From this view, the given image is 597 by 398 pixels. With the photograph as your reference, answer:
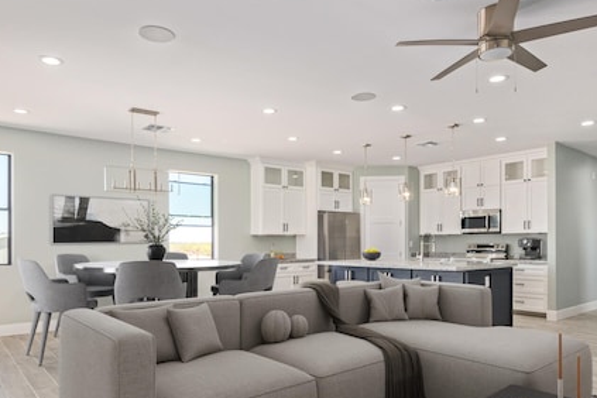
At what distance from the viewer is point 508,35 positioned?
2.65 metres

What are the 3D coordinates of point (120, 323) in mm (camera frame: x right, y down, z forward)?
(-792, 559, 2036)

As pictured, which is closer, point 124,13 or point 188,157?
point 124,13

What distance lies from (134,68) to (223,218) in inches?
157

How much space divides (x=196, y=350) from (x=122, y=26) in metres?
2.14

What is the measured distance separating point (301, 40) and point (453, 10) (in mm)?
1020

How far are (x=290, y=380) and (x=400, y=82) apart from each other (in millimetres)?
2912

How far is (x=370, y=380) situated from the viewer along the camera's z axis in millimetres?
2567

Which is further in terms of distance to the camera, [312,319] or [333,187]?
[333,187]

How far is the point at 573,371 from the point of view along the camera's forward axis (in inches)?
113

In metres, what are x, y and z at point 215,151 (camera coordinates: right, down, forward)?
(-1.30, -0.72, 7.35)

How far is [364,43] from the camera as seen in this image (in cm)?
337

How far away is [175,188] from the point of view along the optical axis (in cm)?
724

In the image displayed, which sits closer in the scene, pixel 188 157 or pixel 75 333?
pixel 75 333

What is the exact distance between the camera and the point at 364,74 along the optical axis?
398 cm

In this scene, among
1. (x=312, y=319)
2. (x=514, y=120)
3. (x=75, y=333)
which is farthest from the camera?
(x=514, y=120)

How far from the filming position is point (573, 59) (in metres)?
3.70

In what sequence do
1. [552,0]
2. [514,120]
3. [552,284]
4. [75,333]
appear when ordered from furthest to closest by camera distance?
[552,284] → [514,120] → [552,0] → [75,333]

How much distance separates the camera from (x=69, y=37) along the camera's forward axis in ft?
10.8

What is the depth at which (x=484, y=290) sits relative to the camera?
3656mm

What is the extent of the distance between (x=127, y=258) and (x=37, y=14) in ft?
13.7

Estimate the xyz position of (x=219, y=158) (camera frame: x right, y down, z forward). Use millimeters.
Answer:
(-1292, -642, 7681)

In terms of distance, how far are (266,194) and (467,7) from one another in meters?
5.42
